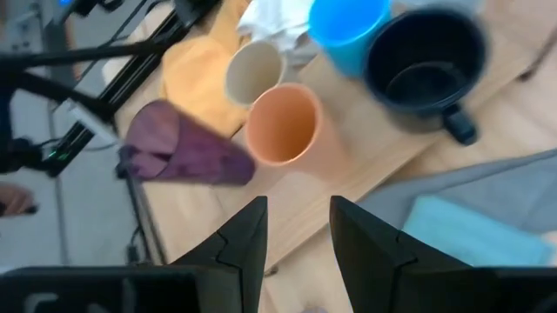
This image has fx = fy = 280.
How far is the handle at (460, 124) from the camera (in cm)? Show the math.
Actual span ≈ 1.9 cm
Opposite edges: (450, 132), (469, 118)
Span in pixels = √((469 − 450)² + (132 − 118)²) = 24 px
Depth = focal length × actual span ÷ span in pixels = 280 × 1.9 ÷ 24 = 22.2 cm
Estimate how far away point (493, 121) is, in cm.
32.5
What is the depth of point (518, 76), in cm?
29.0
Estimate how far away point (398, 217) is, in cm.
34.3
